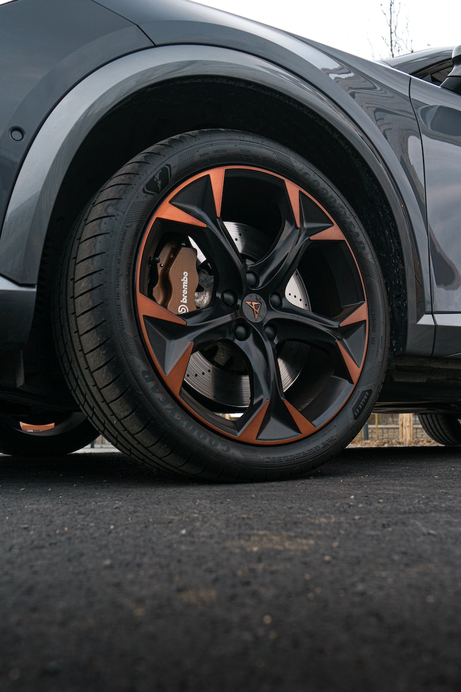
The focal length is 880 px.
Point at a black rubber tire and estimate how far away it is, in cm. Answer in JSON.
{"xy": [124, 349], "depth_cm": 158.4}
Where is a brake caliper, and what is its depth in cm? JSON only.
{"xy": [176, 278], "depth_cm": 170.8}
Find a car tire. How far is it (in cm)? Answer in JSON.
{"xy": [224, 310], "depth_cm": 169.4}
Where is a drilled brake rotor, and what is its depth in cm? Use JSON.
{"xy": [223, 356], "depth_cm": 184.8}
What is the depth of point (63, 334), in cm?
162.9
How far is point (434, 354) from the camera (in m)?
1.958
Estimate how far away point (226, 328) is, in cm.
169.1
